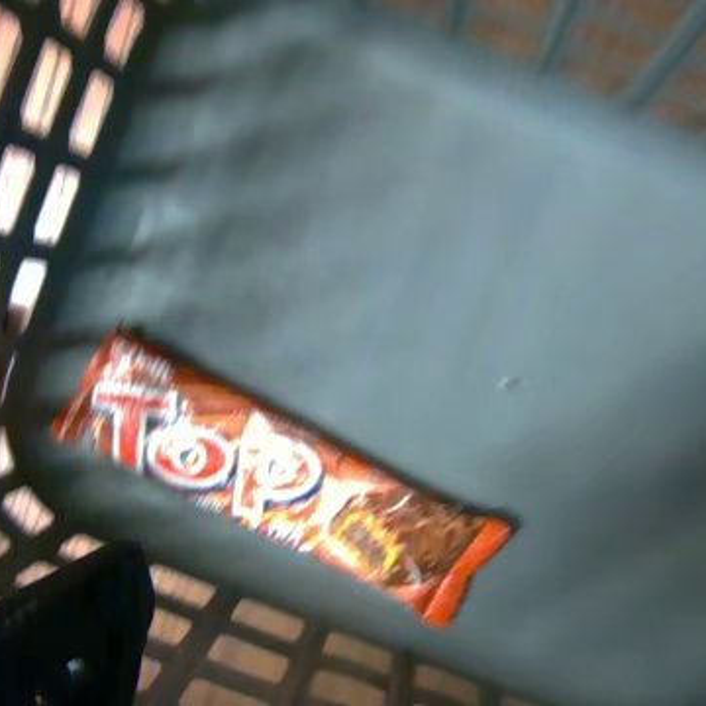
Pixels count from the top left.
What's the along-axis gap between the gripper tips and the red snack packet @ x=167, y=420 (inches)?
5.4

State the lateral offset of the red snack packet with respect to the gripper tips. Measure in inches. Use signs: + is left.
4.2

